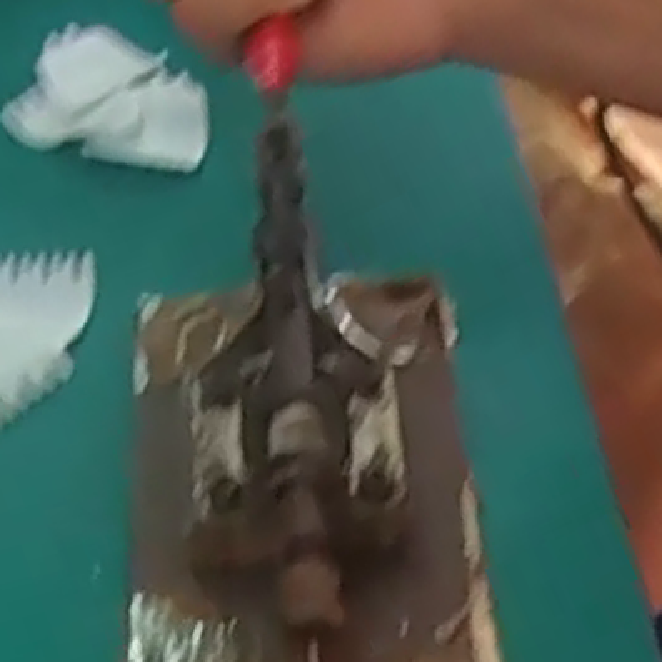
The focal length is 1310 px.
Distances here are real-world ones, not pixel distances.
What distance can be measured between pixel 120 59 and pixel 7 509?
18.8 centimetres

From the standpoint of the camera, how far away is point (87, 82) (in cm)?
47.7

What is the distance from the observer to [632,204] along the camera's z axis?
0.614m

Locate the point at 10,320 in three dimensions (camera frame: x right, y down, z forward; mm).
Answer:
(-102, -3, 415)

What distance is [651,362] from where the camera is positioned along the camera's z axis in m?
0.647

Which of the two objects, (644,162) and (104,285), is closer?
(104,285)

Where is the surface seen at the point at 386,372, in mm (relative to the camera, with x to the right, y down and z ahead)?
(15, 12, 368)

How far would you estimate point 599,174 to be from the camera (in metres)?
0.631

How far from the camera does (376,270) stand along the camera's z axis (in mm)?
428

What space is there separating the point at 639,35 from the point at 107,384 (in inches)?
7.54

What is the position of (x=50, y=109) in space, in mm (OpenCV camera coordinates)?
(-100, -79, 473)

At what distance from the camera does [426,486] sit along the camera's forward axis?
37.2 cm

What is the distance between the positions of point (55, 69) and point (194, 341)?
0.444ft

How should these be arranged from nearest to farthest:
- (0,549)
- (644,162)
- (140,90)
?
1. (0,549)
2. (140,90)
3. (644,162)

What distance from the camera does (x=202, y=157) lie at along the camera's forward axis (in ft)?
1.526

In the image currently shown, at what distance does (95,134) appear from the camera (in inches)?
18.19

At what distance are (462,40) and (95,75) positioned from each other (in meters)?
0.151

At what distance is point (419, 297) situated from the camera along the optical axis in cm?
41.6

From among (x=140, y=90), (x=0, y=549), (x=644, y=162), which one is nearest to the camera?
(x=0, y=549)

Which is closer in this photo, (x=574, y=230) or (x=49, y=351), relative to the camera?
(x=49, y=351)

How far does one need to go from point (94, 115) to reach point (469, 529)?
207 mm

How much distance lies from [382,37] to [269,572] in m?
0.158

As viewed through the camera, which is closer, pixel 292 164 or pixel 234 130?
pixel 292 164
